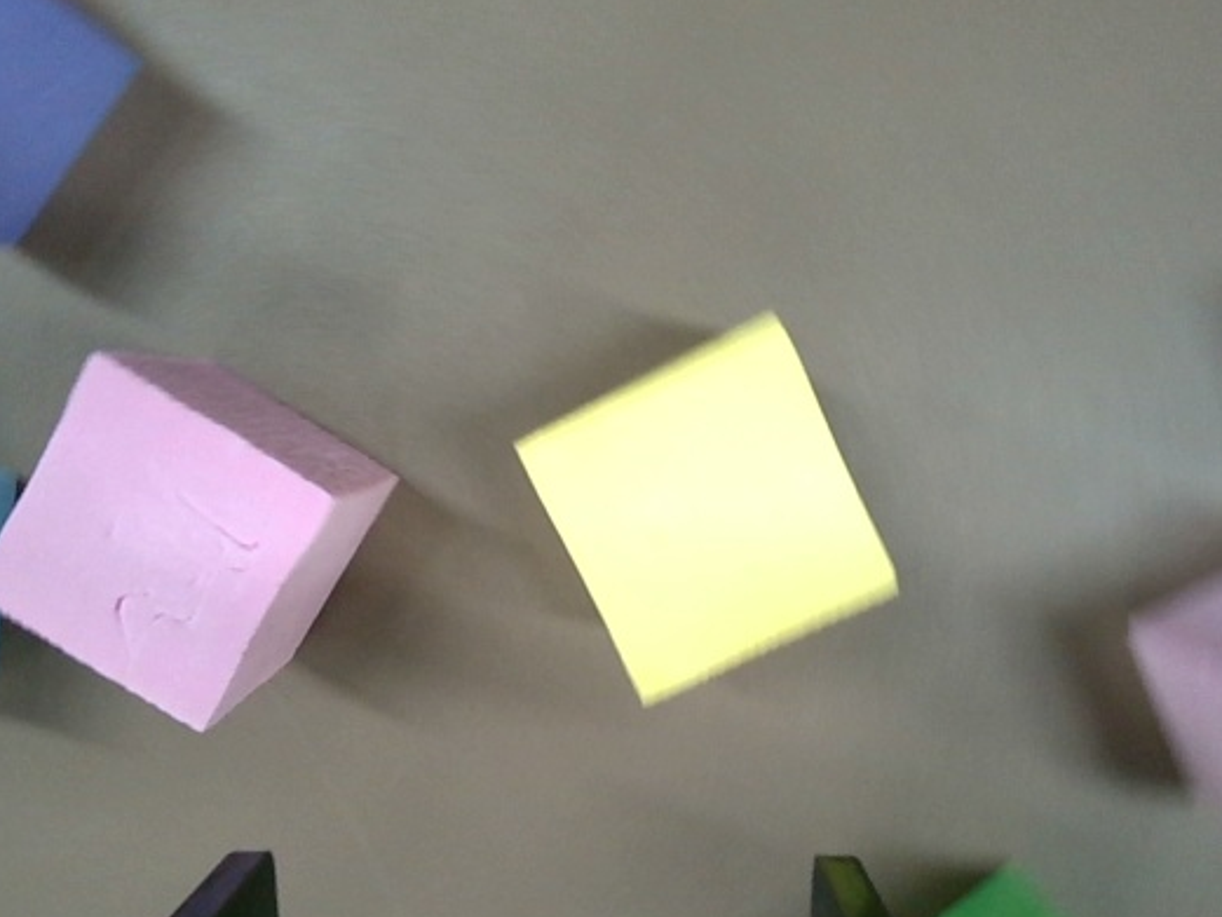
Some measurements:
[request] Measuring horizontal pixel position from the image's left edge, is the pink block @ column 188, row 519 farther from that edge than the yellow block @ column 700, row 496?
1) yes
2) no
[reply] 2
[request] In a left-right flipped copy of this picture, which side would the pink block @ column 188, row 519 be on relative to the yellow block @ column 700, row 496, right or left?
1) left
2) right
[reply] 2
